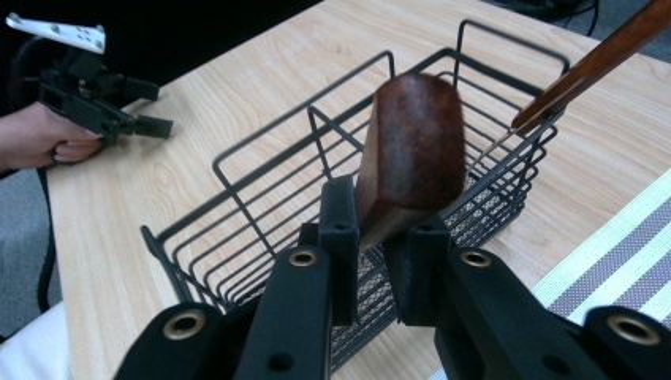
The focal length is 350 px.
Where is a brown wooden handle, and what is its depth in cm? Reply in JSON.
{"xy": [649, 22], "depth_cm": 12.5}
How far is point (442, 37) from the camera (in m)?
0.442
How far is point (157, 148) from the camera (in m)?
0.418
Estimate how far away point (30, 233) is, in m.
1.315
